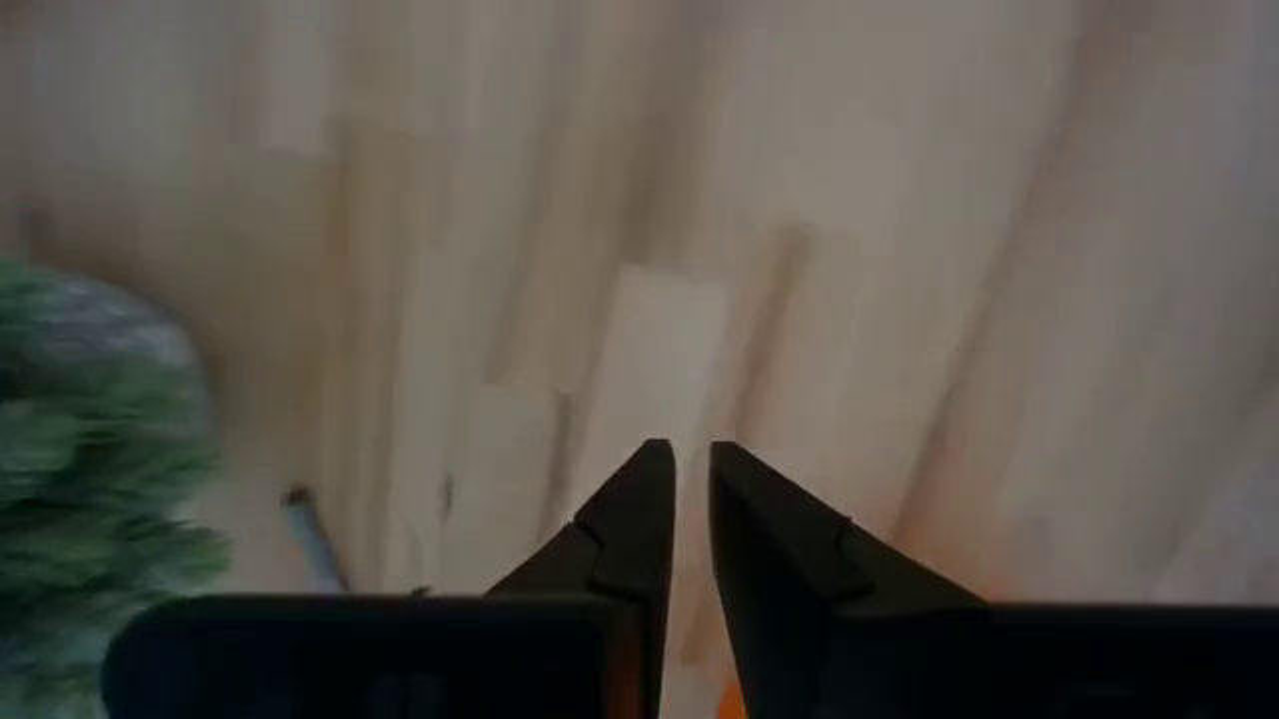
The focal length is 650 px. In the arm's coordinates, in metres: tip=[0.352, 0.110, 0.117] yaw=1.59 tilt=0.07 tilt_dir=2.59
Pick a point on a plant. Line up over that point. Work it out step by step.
Plant: pixel (80, 470)
Going straight down, the gripper lands at: (659, 317)
Gap right in the image ≈ -0.133 m
Gap up in the image ≈ -0.012 m
Image right, in the arm's axes = (cos(yaw), sin(yaw)) = (cos(1.59), sin(1.59)) = (-0.019, 1.000)
Image up, in the arm's axes = (-sin(yaw), cos(yaw)) = (-1.000, -0.019)
Move = gap right × image right + gap up × image up = -0.133 × (-0.019, 1.000) + (-0.012) × (-1.000, -0.019) = (0.015, -0.133) m
Goal = tip + move = (0.352, 0.110) + (0.015, -0.133) = (0.367, -0.023) m
Distance to move = √(0.015² + (-0.133)²) = 0.134 m
Lined up before the move (within 0.02 m)? 0.134 ≥ 0.02, so no
